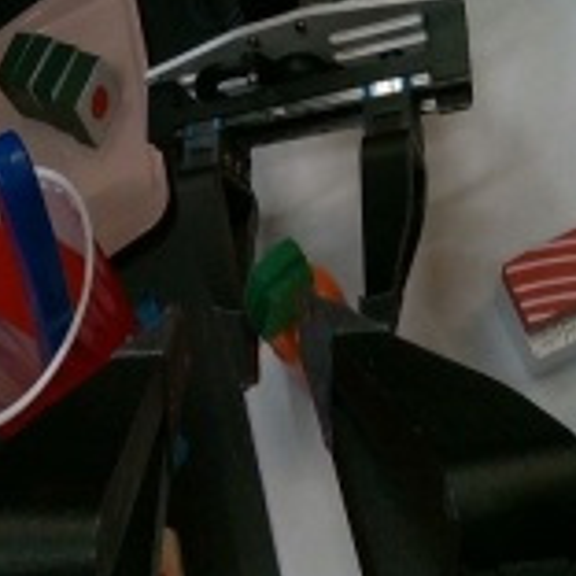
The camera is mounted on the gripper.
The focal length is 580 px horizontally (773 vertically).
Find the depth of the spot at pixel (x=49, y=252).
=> Approx. 21.5 cm
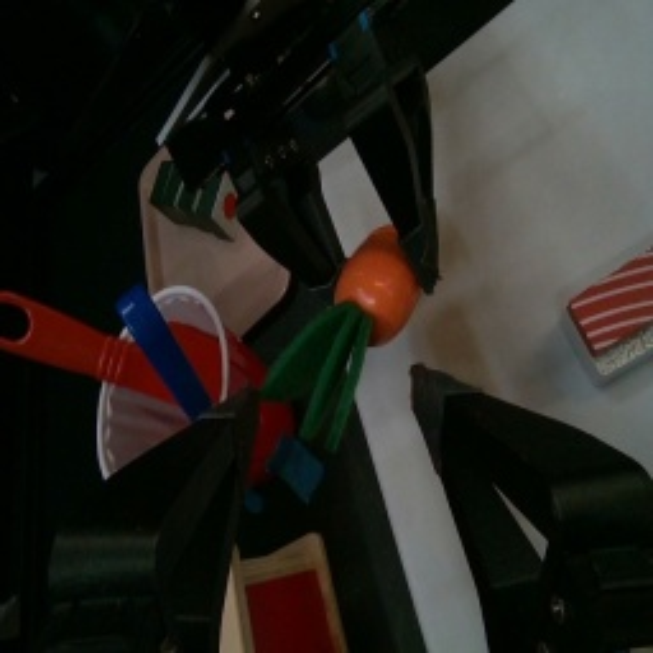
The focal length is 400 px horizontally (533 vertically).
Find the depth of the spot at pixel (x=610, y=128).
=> Approx. 25.9 cm
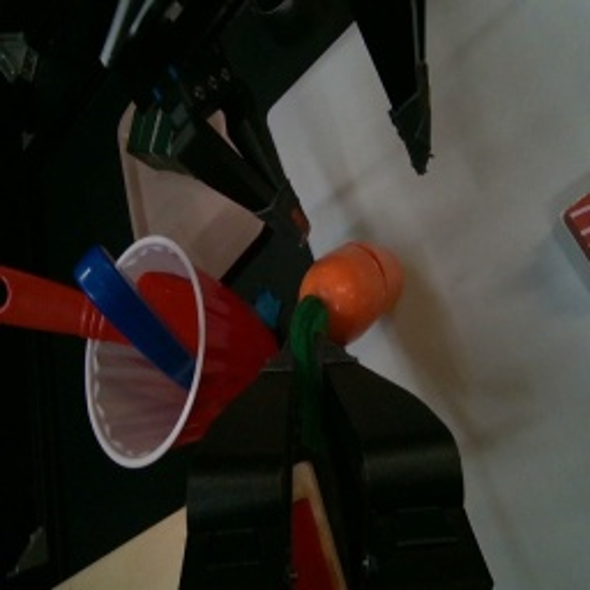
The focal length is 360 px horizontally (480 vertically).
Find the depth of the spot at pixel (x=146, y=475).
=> Approx. 33.4 cm
